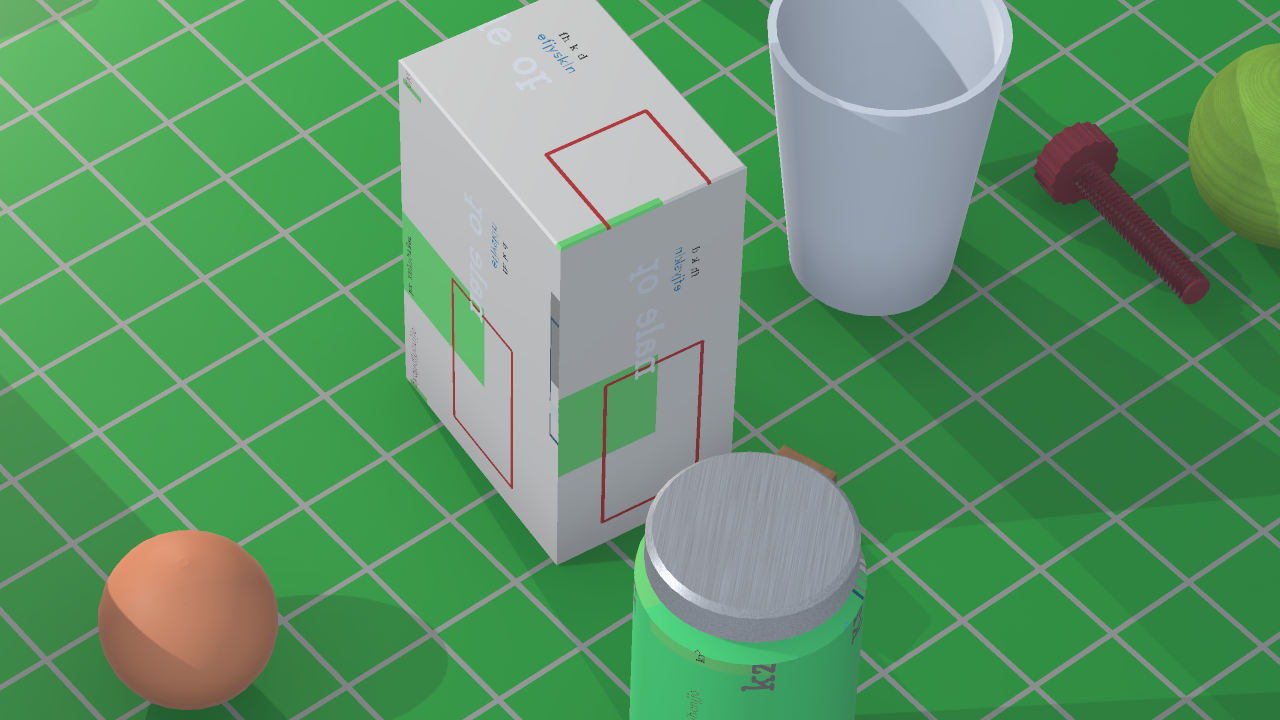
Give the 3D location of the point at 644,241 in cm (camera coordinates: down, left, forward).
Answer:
(-3.6, -0.1, 143.4)

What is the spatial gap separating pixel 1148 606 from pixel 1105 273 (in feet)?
0.484

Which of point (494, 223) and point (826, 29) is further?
point (826, 29)

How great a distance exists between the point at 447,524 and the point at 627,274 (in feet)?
0.457

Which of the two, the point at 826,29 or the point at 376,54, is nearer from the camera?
the point at 826,29

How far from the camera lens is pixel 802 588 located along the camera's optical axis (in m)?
1.346

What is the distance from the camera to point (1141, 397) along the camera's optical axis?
1.581 m

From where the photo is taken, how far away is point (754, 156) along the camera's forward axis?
165.3 centimetres

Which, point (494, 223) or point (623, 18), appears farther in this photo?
point (623, 18)

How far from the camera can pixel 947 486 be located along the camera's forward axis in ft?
5.095

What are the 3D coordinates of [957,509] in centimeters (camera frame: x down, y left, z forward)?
(5.0, -10.5, 154.6)

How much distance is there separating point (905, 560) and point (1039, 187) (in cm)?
17.9

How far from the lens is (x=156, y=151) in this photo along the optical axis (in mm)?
1648

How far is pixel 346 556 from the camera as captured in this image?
1.528 meters

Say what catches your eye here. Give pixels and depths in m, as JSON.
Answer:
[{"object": "box", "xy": [568, 266], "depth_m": 1.421}, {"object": "ball", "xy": [188, 619], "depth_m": 1.444}]

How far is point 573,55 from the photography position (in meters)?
1.469

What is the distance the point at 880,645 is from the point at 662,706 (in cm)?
14.2

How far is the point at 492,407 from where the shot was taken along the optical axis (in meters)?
1.519
